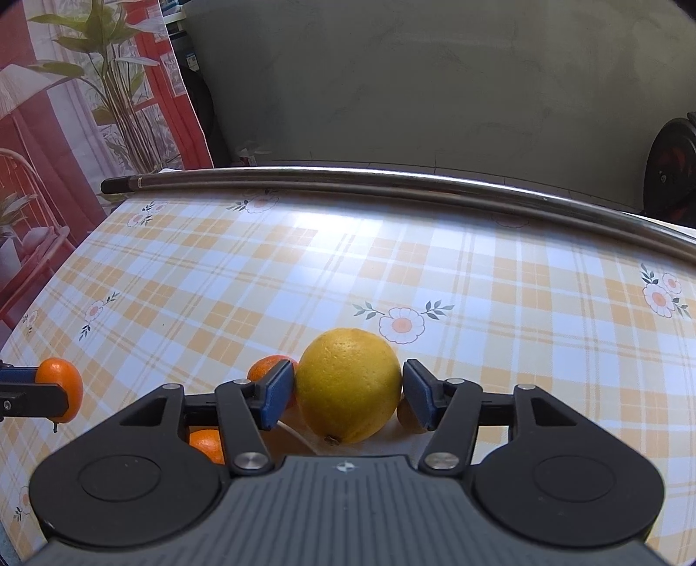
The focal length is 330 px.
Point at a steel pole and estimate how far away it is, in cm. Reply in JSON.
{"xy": [391, 180], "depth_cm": 30.6}
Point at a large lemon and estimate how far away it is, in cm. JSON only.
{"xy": [348, 383], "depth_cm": 12.7}
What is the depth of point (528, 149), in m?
1.040
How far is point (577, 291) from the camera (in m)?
0.207
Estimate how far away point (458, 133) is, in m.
1.122
